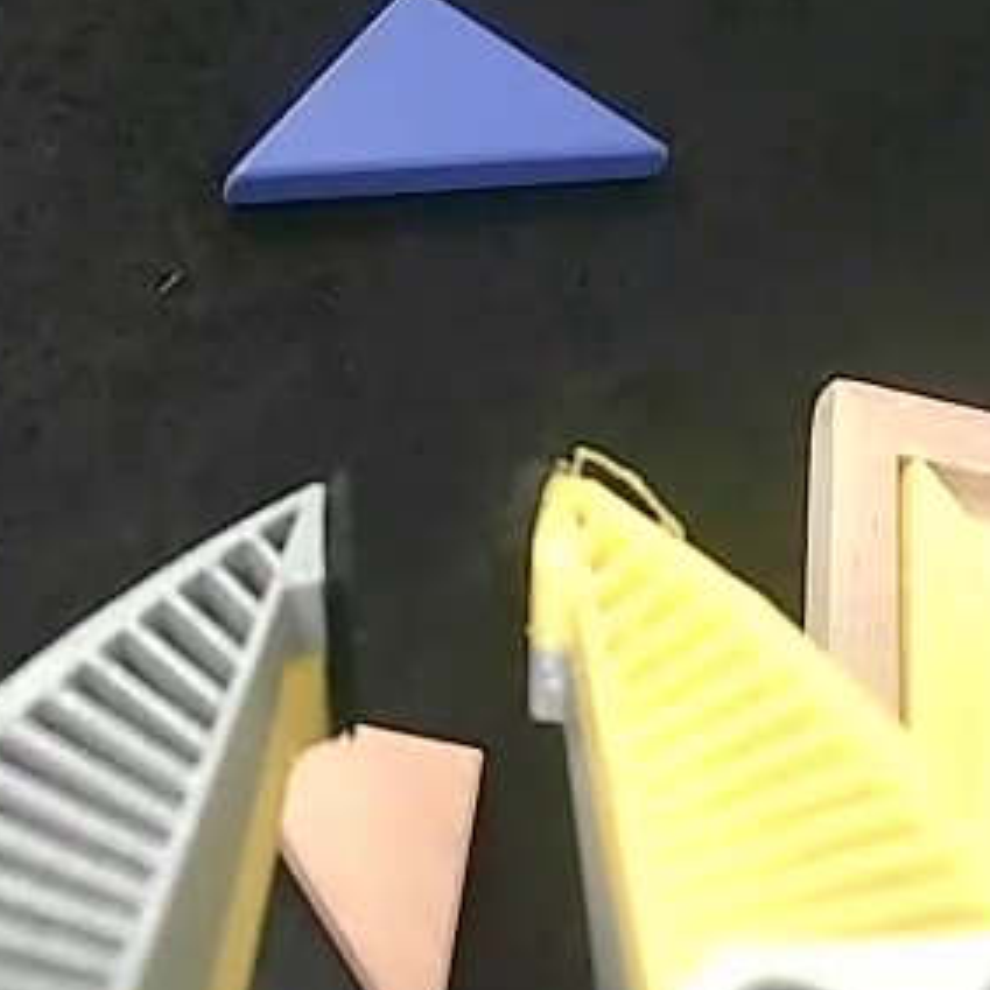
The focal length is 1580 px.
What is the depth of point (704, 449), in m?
0.225
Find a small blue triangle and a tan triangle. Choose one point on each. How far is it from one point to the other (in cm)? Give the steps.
Small blue triangle: pixel (428, 103), depth ≈ 23.5 cm
Tan triangle: pixel (383, 802), depth ≈ 18.2 cm
Gap across the image ≈ 8.6 cm
Depth gap = 23.5 - 18.2 = 5.3 cm
Distance = sqrt(gap across the image^2 + depth gap^2) = sqrt(8.6^2 + 5.3^2) = 10.1 cm
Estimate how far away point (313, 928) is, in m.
0.182
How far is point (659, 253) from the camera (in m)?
0.241
